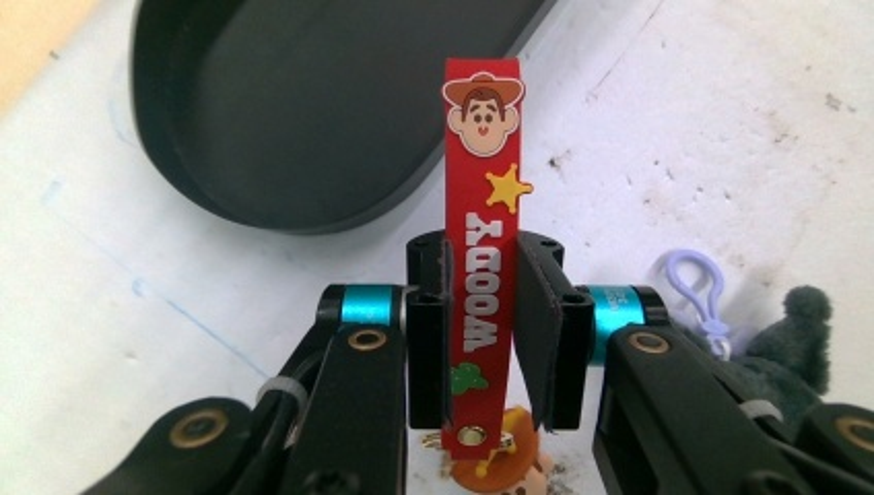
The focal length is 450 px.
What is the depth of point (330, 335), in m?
0.079
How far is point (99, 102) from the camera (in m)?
0.231
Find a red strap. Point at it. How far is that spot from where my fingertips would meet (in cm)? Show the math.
Where the fingertips would meet: pixel (475, 277), depth ≈ 11.4 cm
Red strap: pixel (483, 89), depth ≈ 7.9 cm
Forward = object depth - fingertip depth = 7.9 - 11.4 = -3.5 cm
Right of the fingertips ≈ -0.1 cm
Down from the fingertips ≈ -3.5 cm
Total distance = sqrt(forward^2 + right^2 + down^2) = sqrt((-3.5)^2 + (-0.1)^2 + (-3.5)^2) = 5.0 cm
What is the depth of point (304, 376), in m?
0.070
